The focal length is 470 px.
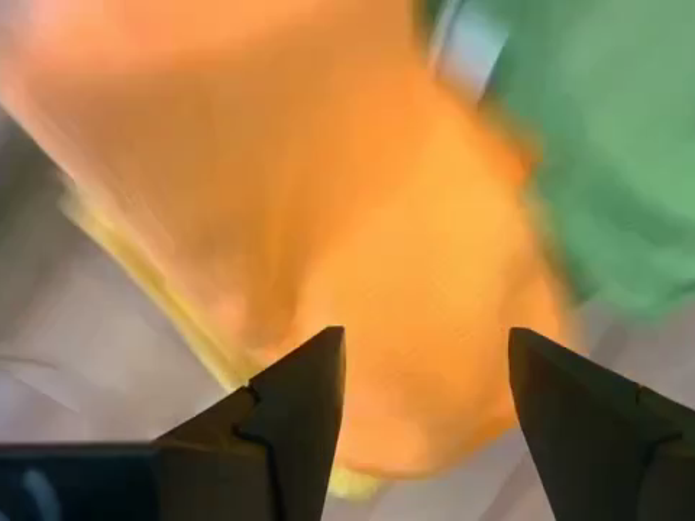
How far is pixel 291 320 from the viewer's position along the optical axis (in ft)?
0.53

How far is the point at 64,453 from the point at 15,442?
0.688 feet

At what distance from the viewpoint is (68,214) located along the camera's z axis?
0.19 m

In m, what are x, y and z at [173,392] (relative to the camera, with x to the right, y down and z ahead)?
(-0.070, 0.054, 0.195)

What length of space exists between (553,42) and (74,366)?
22.5 cm

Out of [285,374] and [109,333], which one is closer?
[285,374]

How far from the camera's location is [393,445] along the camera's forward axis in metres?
0.17

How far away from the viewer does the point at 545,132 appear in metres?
0.18

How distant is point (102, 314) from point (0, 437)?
6.4 centimetres

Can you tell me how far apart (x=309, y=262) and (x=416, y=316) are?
43mm

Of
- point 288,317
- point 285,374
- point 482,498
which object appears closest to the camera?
point 285,374

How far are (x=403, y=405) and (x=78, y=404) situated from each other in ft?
0.43

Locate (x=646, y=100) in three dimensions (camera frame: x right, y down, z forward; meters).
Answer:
(0.123, -0.066, 0.183)

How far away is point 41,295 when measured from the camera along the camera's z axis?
7.47 inches

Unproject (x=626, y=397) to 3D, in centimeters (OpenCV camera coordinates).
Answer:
(4.2, 2.1, 6.7)

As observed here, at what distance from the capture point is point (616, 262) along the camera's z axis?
189mm

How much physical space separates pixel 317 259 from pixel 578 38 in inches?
5.26

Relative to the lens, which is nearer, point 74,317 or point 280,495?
point 280,495

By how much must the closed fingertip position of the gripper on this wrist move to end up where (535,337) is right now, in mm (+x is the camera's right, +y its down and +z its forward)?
(20, -4, -13)

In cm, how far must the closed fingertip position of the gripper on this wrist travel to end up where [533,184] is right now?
10.7

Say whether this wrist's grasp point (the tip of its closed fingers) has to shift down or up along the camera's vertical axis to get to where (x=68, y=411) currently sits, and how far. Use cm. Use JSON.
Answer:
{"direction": "down", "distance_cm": 4.0}

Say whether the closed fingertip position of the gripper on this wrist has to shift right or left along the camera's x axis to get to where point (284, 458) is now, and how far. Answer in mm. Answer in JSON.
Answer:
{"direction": "left", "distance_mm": 27}

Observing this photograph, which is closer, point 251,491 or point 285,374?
point 251,491

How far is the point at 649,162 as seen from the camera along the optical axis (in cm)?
18.4

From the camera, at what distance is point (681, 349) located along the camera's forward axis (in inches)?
7.92

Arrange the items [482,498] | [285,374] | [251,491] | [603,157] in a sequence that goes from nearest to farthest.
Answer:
1. [251,491]
2. [285,374]
3. [603,157]
4. [482,498]

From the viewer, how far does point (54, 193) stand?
18.6 cm
